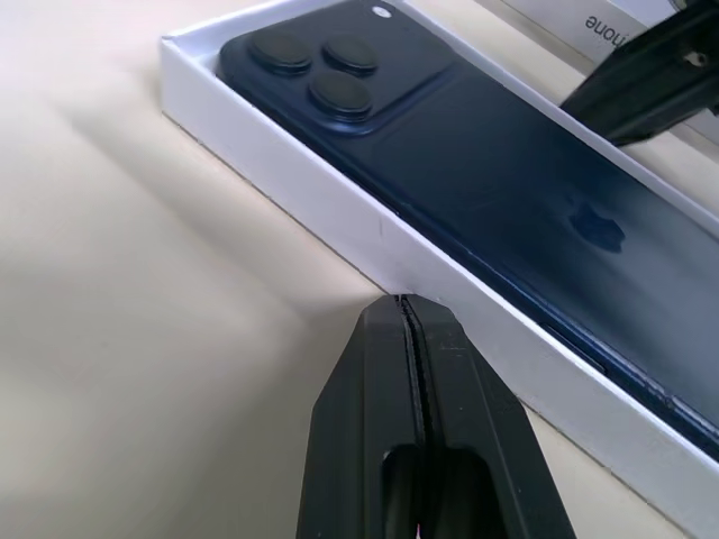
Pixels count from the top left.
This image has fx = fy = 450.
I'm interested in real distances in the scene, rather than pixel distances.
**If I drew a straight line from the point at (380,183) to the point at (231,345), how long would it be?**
The Euclidean distance from the point at (380,183) to the point at (231,345) measures 4.6 centimeters.

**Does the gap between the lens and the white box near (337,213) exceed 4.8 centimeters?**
yes

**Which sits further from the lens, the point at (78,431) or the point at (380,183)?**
Depth comparison of the point at (380,183) and the point at (78,431): the farther is the point at (380,183).

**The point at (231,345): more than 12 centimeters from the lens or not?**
no

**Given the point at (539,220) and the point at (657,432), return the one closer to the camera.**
In the comparison between the point at (539,220) and the point at (657,432), the closer to the camera is the point at (657,432).

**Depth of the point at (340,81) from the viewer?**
Looking through the camera, the point at (340,81) is about 10.6 centimeters away.

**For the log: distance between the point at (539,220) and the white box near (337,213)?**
As the crow flies, the point at (539,220) to the white box near (337,213) is 4.8 centimeters.

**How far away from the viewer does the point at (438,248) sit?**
The point at (438,248) appears at a camera distance of 9.0 centimeters.

